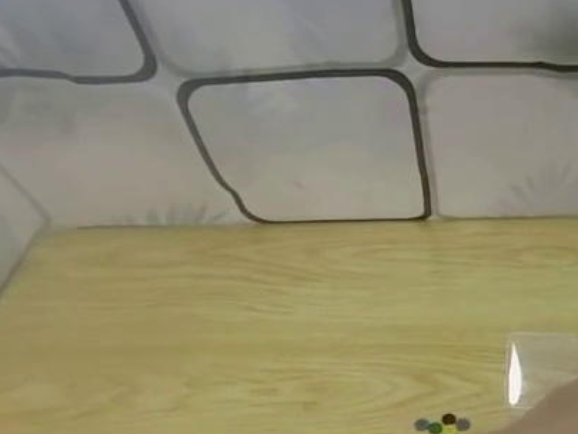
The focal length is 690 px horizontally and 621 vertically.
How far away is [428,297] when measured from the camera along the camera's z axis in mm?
608

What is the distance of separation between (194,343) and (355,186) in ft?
0.71

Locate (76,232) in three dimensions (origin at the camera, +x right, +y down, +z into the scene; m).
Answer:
(-0.205, 0.022, 0.784)

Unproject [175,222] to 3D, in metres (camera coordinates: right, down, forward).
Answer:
(-0.111, 0.009, 0.766)

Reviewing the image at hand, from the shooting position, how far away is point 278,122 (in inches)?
24.81

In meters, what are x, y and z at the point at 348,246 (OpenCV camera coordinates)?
(0.057, 0.031, 0.696)

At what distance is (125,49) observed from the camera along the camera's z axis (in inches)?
23.41

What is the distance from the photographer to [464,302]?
593 mm

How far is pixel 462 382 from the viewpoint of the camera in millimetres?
523

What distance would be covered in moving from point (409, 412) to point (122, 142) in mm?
365

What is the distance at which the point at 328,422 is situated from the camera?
526 mm

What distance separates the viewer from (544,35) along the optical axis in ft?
1.69

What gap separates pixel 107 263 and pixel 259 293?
0.524 feet

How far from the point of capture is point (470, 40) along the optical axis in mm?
536

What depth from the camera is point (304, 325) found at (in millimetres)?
614
